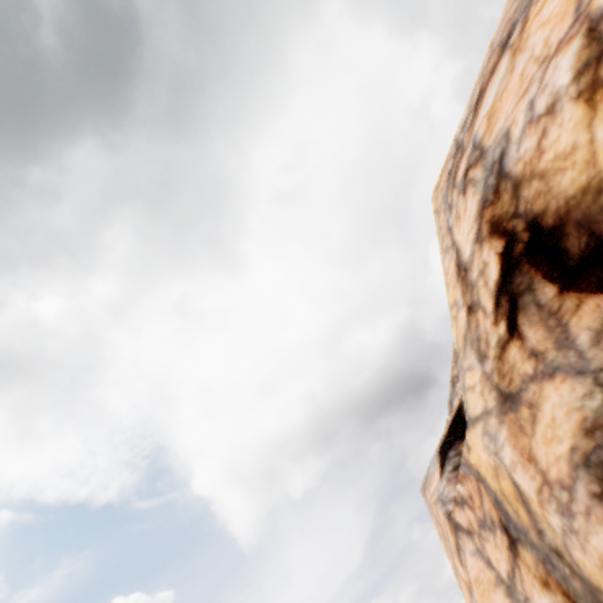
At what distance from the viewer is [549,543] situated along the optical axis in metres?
3.69

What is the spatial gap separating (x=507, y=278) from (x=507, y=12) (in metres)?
3.34

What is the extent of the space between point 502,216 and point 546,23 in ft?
5.45

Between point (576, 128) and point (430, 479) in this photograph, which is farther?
point (430, 479)

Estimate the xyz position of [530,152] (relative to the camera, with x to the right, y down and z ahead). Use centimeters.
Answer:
(203, -124, 450)

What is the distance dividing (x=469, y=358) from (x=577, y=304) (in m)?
1.31

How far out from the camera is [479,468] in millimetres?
4698

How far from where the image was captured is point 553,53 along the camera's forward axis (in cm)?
437

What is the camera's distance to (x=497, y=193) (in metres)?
4.96

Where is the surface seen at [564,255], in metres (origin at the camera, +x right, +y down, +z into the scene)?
(2.16, -0.35, 4.06)

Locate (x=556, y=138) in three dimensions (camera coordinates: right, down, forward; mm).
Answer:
(2098, -1276, 4187)

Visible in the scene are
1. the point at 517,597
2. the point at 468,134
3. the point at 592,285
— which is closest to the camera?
the point at 592,285

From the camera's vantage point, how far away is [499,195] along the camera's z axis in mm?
4934

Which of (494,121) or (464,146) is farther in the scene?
(464,146)

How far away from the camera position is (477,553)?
17.2 feet

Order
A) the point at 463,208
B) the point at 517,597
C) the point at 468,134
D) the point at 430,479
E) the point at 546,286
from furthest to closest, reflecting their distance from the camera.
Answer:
the point at 430,479
the point at 468,134
the point at 463,208
the point at 517,597
the point at 546,286

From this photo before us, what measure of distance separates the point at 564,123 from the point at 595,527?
3.01 meters

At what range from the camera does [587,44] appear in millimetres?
3904

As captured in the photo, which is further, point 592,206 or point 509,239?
point 509,239

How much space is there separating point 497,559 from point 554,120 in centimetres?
405

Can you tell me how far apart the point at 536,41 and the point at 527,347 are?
280 cm

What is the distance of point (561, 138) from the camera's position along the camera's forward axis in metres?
4.13

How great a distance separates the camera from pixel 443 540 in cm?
709
